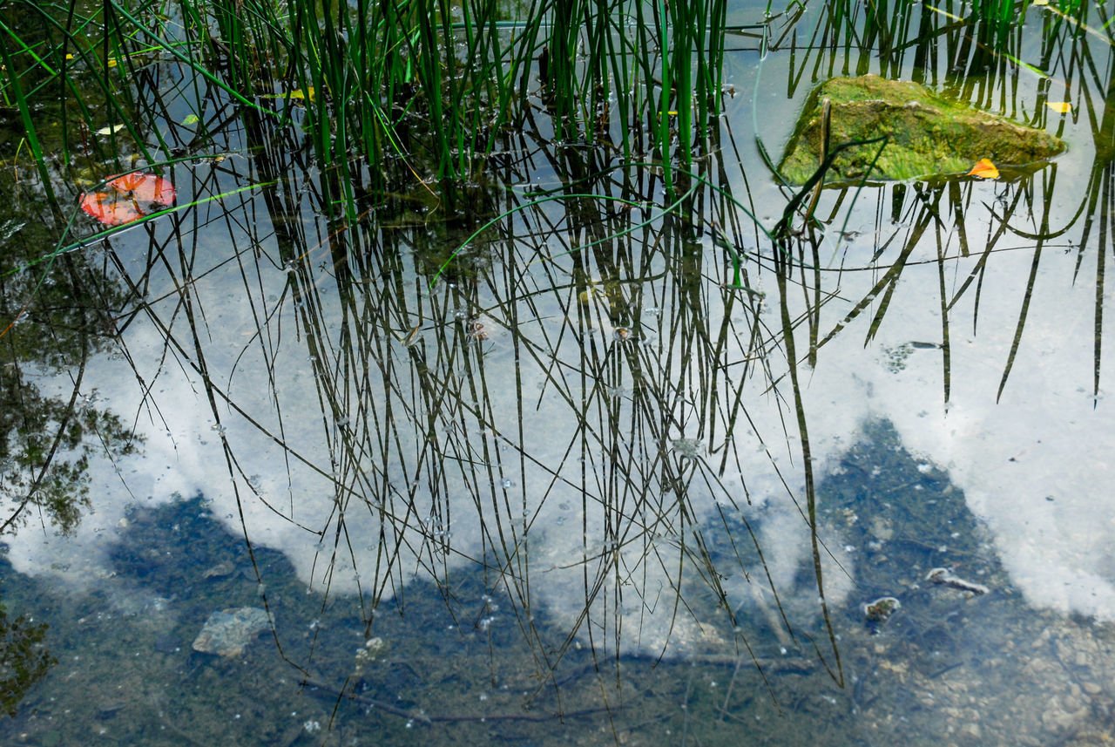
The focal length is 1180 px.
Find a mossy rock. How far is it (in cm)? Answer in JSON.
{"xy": [908, 132], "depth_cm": 182.8}
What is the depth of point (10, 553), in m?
1.301
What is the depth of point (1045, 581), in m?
1.213
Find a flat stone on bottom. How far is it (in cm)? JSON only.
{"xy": [231, 630], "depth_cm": 122.6}
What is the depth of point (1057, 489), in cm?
127.9
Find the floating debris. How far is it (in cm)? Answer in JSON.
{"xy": [128, 199], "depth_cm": 183.7}
